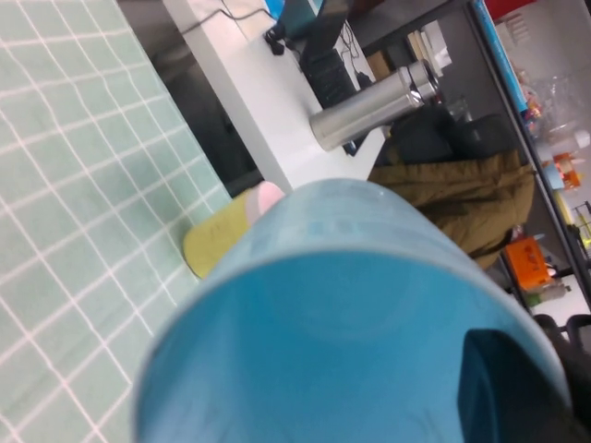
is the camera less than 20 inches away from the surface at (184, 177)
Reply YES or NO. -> NO
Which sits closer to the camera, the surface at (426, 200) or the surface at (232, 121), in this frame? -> In this photo, of the surface at (426, 200) and the surface at (232, 121), the one closer to the camera is the surface at (232, 121).
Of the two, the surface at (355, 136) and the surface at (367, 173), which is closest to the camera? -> Out of the surface at (355, 136) and the surface at (367, 173), closest to the camera is the surface at (355, 136).
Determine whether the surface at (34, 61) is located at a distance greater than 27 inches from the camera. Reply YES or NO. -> NO
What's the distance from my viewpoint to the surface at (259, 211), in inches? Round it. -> The surface at (259, 211) appears at a camera distance of 20 inches.
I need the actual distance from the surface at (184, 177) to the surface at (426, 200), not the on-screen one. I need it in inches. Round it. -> The estimated distance from the surface at (426, 200) to the surface at (184, 177) is 50 inches.
